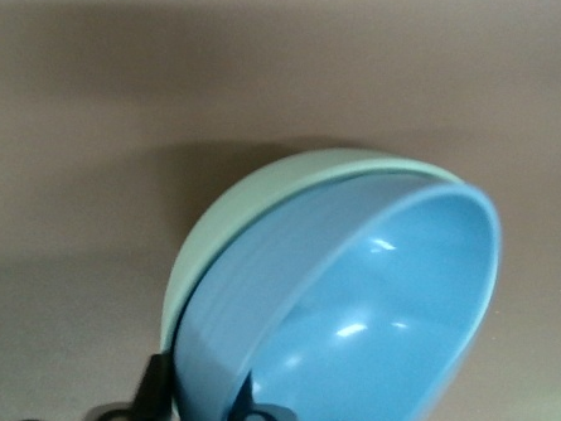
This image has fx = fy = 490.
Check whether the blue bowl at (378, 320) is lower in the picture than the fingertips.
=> no
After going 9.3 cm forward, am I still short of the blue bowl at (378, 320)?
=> no
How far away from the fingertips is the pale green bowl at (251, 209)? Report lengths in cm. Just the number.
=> 6.4
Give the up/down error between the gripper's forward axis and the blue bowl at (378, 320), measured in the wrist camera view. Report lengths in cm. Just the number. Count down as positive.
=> -0.6
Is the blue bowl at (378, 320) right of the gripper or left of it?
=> right
